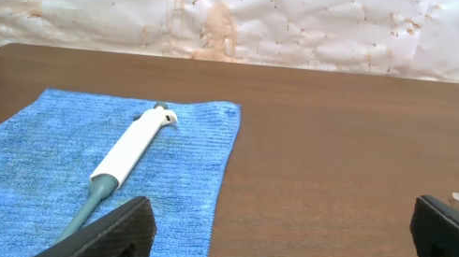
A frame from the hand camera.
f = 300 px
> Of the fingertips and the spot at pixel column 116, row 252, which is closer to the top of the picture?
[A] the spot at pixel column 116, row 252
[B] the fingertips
[B]
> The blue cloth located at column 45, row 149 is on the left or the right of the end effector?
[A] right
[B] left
[B]
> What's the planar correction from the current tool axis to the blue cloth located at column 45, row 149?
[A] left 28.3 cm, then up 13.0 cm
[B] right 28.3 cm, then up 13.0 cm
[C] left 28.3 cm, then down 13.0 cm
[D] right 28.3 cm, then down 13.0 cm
[C]
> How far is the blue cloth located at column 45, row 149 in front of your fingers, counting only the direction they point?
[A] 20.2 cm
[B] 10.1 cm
[A]
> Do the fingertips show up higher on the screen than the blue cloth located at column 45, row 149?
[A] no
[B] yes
[A]
